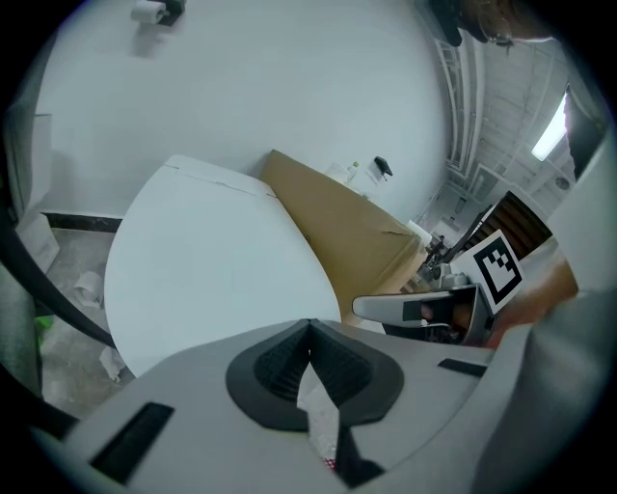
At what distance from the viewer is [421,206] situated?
105.10 inches

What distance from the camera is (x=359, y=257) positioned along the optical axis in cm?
32.0

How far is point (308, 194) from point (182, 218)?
351 millimetres

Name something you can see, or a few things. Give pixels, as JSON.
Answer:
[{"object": "lid", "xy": [212, 260]}]

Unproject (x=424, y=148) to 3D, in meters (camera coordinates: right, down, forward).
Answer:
(1.511, -1.291, 1.348)

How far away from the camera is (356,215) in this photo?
333 mm

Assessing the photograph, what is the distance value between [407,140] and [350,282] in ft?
5.59

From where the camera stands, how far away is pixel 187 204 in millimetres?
234

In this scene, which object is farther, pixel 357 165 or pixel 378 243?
pixel 357 165

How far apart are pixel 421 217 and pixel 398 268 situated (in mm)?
3999

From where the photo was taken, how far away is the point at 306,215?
44.5cm

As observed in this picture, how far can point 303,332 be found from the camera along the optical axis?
0.10 metres

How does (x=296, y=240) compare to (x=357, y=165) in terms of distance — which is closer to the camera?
(x=296, y=240)

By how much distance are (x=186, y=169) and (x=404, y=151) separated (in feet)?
6.04

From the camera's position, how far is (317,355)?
9.0 cm

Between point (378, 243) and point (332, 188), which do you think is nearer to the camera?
point (378, 243)

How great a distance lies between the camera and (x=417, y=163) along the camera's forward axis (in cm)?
149.6

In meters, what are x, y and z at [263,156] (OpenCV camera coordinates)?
(-0.231, -0.496, 0.697)
